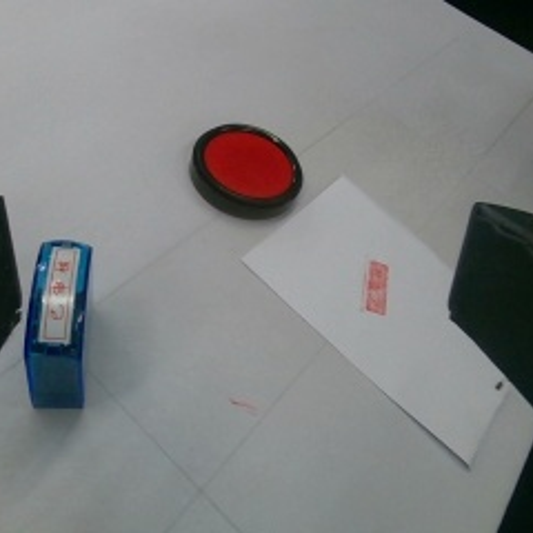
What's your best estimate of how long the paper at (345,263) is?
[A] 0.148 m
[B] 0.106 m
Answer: A
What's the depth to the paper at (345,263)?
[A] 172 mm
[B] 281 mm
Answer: B
